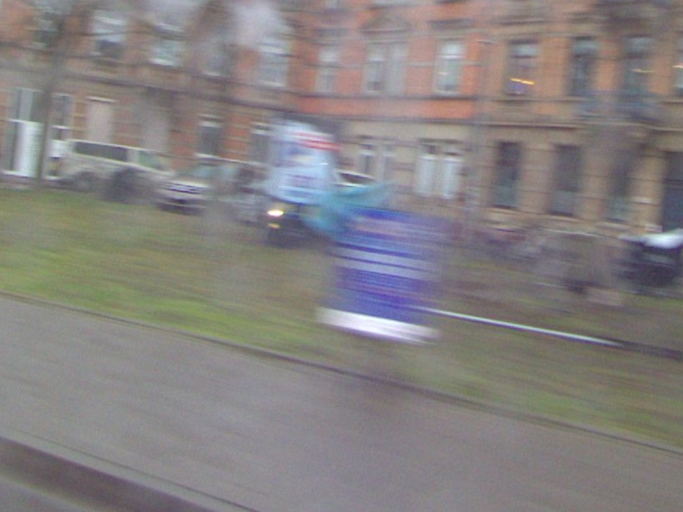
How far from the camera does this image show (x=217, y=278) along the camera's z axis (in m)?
11.5

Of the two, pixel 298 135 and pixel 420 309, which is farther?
pixel 298 135

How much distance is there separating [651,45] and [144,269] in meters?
7.78

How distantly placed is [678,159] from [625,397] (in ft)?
72.5

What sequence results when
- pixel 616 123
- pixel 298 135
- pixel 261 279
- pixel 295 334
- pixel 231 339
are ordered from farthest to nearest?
pixel 616 123
pixel 298 135
pixel 261 279
pixel 295 334
pixel 231 339

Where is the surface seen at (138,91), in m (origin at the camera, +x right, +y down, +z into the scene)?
(-8.49, -6.69, 37.09)

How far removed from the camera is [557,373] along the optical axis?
7.86 meters

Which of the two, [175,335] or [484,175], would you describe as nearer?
[175,335]

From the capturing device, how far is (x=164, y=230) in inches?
699

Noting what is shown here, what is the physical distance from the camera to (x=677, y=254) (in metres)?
16.9

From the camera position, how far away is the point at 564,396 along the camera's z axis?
22.7ft

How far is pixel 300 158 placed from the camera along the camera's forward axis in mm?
16202

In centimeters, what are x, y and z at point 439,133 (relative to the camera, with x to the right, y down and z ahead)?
(381, -455, 3397)

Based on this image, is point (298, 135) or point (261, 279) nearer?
point (261, 279)

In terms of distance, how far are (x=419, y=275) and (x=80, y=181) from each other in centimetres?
2993

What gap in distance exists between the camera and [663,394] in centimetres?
743

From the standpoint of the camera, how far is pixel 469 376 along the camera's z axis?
7080mm

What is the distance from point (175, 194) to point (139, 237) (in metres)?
6.94

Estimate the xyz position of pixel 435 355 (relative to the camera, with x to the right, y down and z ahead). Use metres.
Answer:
(0.85, 0.86, 8.03)

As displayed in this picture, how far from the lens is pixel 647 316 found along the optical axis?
11.7 metres

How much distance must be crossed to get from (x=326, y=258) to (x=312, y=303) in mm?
4816

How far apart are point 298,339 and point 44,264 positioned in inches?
175

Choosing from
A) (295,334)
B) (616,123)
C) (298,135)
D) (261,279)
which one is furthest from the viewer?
(616,123)
